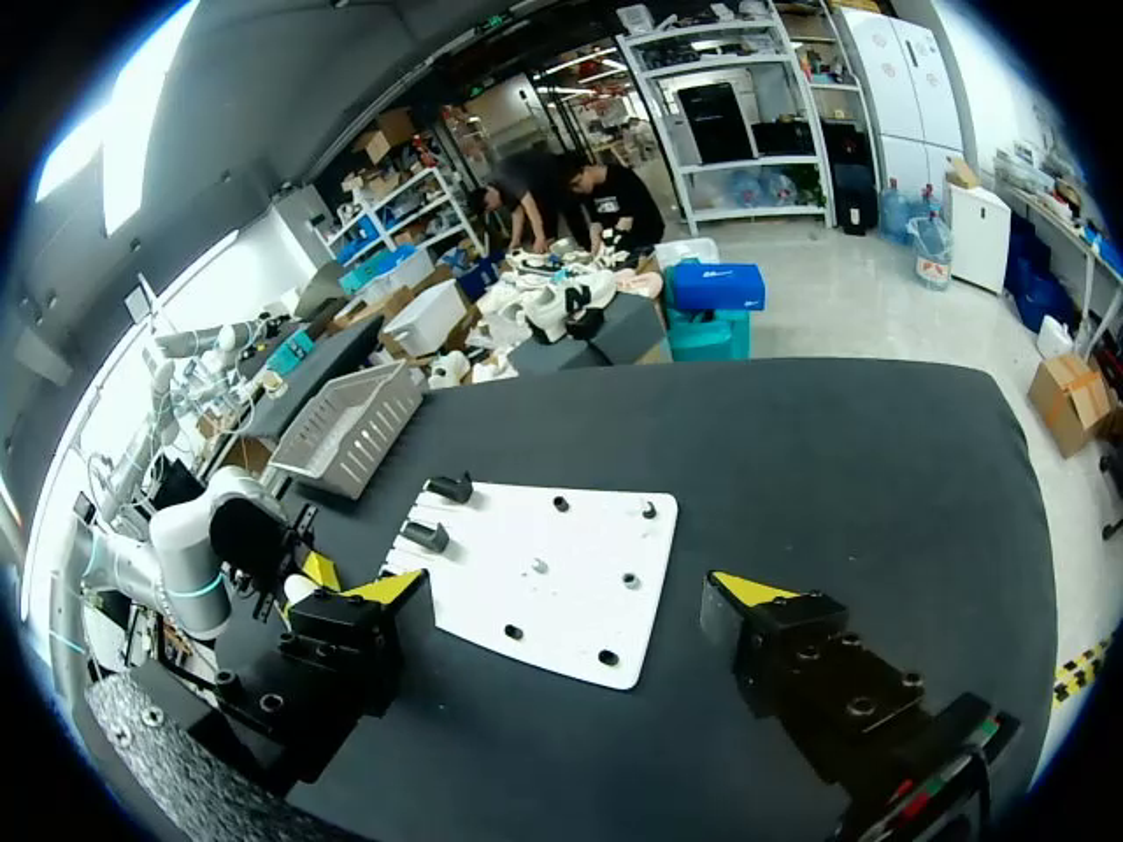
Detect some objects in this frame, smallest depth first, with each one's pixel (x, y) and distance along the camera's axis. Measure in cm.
- white plastic board: [569, 583]; 27.7 cm
- gray plastic basket: [341, 435]; 67.9 cm
- blue box: [695, 286]; 115.2 cm
- white storage bin: [671, 253]; 142.7 cm
- white storage bin: [427, 321]; 168.7 cm

